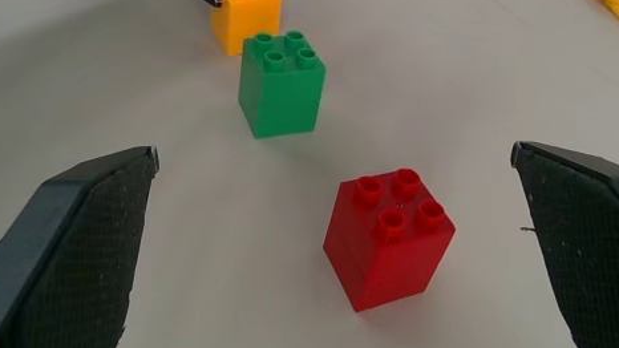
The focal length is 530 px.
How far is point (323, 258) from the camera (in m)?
0.209
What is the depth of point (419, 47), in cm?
35.3
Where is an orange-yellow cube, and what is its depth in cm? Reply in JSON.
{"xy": [249, 12], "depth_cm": 29.6}
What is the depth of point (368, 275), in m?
0.182
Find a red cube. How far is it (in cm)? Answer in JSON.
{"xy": [391, 233], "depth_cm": 17.3}
